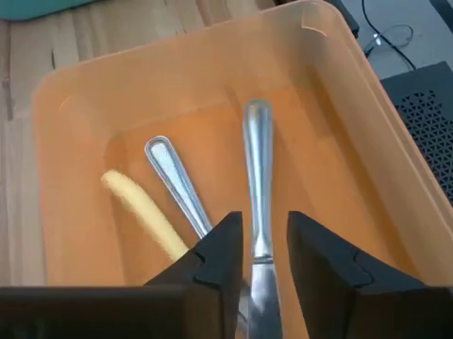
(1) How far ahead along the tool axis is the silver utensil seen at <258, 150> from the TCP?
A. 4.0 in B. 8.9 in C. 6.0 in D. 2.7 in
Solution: A
